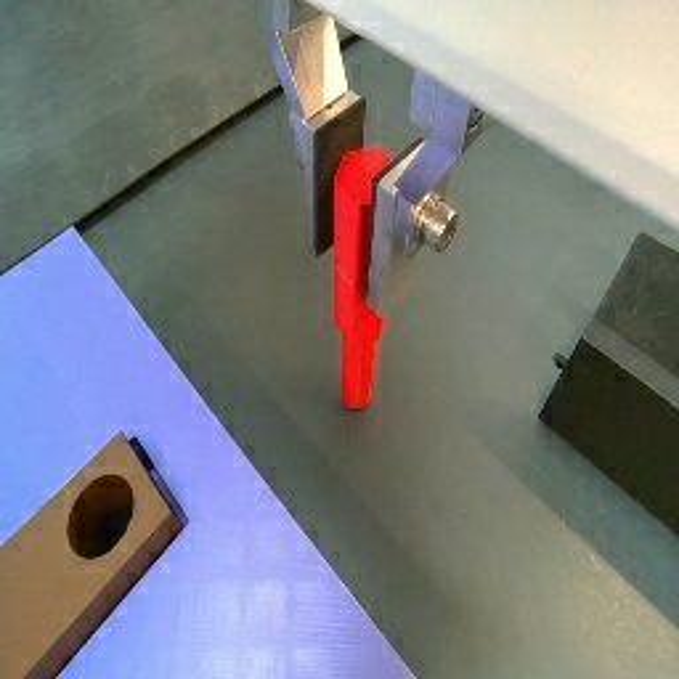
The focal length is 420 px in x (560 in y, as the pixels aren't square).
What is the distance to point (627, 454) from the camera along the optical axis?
17.4cm

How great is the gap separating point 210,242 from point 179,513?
0.167 metres

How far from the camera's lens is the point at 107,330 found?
0.167 metres

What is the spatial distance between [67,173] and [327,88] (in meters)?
0.221

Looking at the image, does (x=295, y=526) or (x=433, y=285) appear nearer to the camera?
(x=295, y=526)

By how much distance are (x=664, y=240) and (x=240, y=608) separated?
0.961 feet

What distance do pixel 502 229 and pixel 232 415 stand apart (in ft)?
0.619

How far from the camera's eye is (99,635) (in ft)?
0.377

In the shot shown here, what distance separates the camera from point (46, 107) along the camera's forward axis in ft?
0.855

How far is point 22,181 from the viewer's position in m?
0.255

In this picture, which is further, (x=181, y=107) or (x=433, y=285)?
(x=181, y=107)

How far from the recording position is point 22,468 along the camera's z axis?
13.9 cm

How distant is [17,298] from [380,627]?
0.600ft

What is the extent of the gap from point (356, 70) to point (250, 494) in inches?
12.70

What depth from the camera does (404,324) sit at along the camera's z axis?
0.761 feet

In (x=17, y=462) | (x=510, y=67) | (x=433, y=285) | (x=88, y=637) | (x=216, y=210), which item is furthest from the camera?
(x=216, y=210)

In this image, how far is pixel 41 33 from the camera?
0.259m

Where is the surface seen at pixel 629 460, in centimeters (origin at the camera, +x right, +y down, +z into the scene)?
(12.6, 3.7, 17.4)

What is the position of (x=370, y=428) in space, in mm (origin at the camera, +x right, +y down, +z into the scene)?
(19, 31, 203)

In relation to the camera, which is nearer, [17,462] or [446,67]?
[446,67]

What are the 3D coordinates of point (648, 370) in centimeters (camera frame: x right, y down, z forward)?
(15.8, 1.0, 20.6)

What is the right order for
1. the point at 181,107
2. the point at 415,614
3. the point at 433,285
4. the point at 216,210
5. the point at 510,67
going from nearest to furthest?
the point at 510,67, the point at 415,614, the point at 433,285, the point at 216,210, the point at 181,107

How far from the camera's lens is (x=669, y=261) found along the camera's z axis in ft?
0.663
